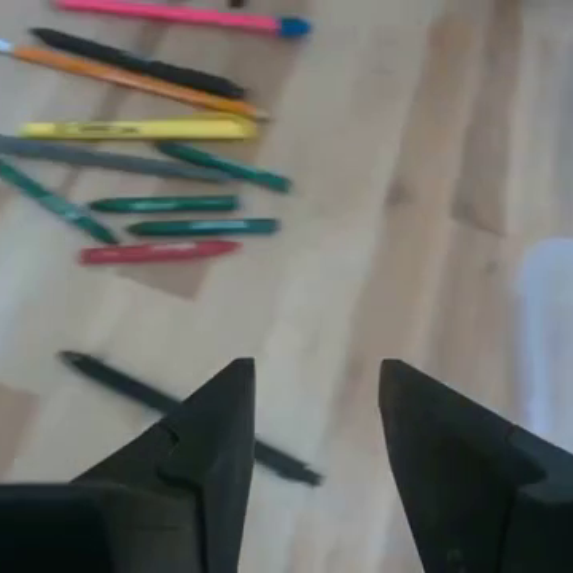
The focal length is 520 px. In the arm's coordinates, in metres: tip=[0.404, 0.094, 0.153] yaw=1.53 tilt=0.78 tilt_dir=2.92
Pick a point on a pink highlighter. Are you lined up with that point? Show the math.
Pink highlighter: pixel (285, 26)
Where the gripper would land, going straight down: (235, 453)
Error right in the image ~ 0.026 m
Error up in the image ~ 0.292 m
Image right, in the arm's axes = (cos(yaw), sin(yaw)) = (cos(1.53), sin(1.53)) = (0.041, 0.999)
Image up, in the arm's axes = (-sin(yaw), cos(yaw)) = (-0.999, 0.041)
Move = error right * image right + error up * image up = 0.026 * (0.041, 0.999) + 0.292 * (-0.999, 0.041) = (-0.291, 0.038) m
Target = tip + move = (0.404, 0.094) + (-0.291, 0.038) = (0.113, 0.132) m
Length of the move = sqrt((-0.291)**2 + 0.038**2) = 0.293 m
Lined up (within 0.02 m)? 0.293 >= 0.02, so no
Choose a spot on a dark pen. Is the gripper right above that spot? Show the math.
Dark pen: pixel (274, 459)
Where the gripper would land, going straight down: (235, 453)
Error right in the image ~ 0.019 m
Error up in the image ~ -0.003 m
Image right, in the arm's axes = (cos(yaw), sin(yaw)) = (cos(1.53), sin(1.53)) = (0.041, 0.999)
Image up, in the arm's axes = (-sin(yaw), cos(yaw)) = (-0.999, 0.041)
Move = error right * image right + error up * image up = 0.019 * (0.041, 0.999) + (-0.003) * (-0.999, 0.041) = (0.004, 0.019) m
Target = tip + move = (0.404, 0.094) + (0.004, 0.019) = (0.408, 0.113) m
Length of the move = sqrt(0.004**2 + 0.019**2) = 0.019 m
Lined up (within 0.02 m)? 0.019 < 0.02, so yes
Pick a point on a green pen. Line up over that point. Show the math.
Green pen: pixel (54, 204)
Where the gripper would land, going straight down: (235, 453)
Error right in the image ~ -0.106 m
Error up in the image ~ 0.131 m
Image right, in the arm's axes = (cos(yaw), sin(yaw)) = (cos(1.53), sin(1.53)) = (0.041, 0.999)
Image up, in the arm's axes = (-sin(yaw), cos(yaw)) = (-0.999, 0.041)
Move = error right * image right + error up * image up = -0.106 * (0.041, 0.999) + 0.131 * (-0.999, 0.041) = (-0.135, -0.101) m
Target = tip + move = (0.404, 0.094) + (-0.135, -0.101) = (0.269, -0.007) m
Length of the move = sqrt((-0.135)**2 + (-0.101)**2) = 0.169 m
Lined up already (within 0.02 m)? 0.169 >= 0.02, so no
